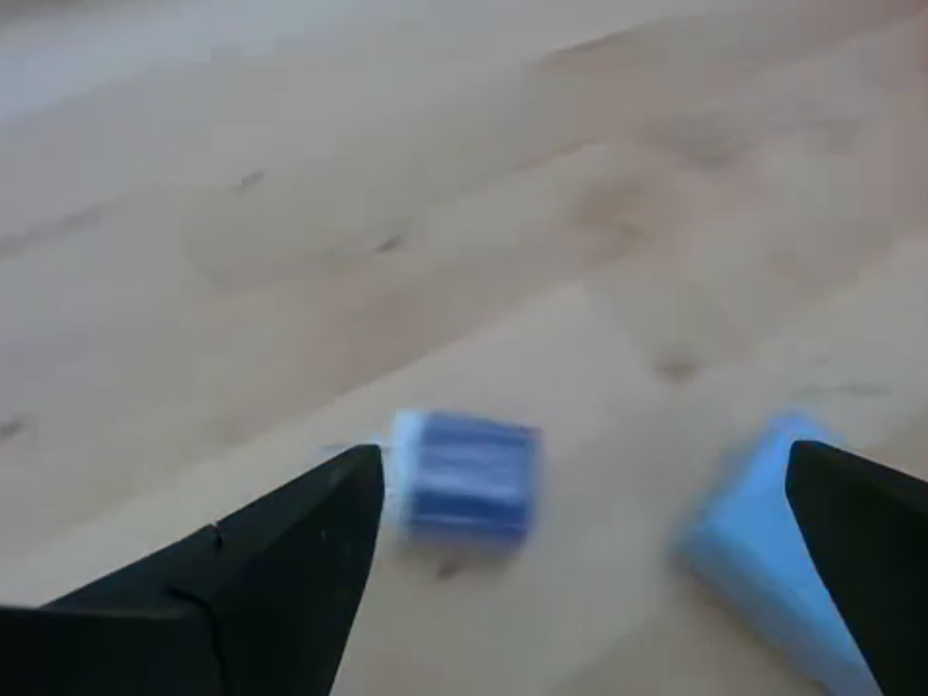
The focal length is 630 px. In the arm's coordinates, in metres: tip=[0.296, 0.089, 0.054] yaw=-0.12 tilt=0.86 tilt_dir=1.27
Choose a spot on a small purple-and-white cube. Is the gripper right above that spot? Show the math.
Small purple-and-white cube: at (464, 480)
Spot straight below the gripper: (534, 517)
Offset right in the image ≈ -0.017 m
Offset up in the image ≈ 0.006 m
Image right, in the arm's axes = (cos(yaw), sin(yaw)) = (cos(-0.12), sin(-0.12)) = (0.993, -0.120)
Image up, in the arm's axes = (-sin(yaw), cos(yaw)) = (0.120, 0.993)
Move = offset right × image right + offset up × image up = -0.017 × (0.993, -0.120) + 0.006 × (0.120, 0.993) = (-0.016, 0.008) m
New position = tip + move = (0.296, 0.089) + (-0.016, 0.008) = (0.280, 0.097) m
Distance to move = √((-0.016)² + 0.008²) = 0.018 m
Lined up (within 0.02 m)? 0.018 < 0.02, so yes
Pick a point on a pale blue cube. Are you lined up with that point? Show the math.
Pale blue cube: at (766, 532)
Spot straight below the gripper: (534, 517)
Offset right in the image ≈ 0.055 m
Offset up in the image ≈ -0.002 m
Image right, in the arm's axes = (cos(yaw), sin(yaw)) = (cos(-0.12), sin(-0.12)) = (0.993, -0.120)
Image up, in the arm's axes = (-sin(yaw), cos(yaw)) = (0.120, 0.993)
Move = offset right × image right + offset up × image up = 0.055 × (0.993, -0.120) + (-0.002) × (0.120, 0.993) = (0.054, -0.009) m
New position = tip + move = (0.296, 0.089) + (0.054, -0.009) = (0.350, 0.080) m
Distance to move = √(0.054² + (-0.009)²) = 0.055 m
Lined up (within 0.02 m)? 0.055 ≥ 0.02, so no
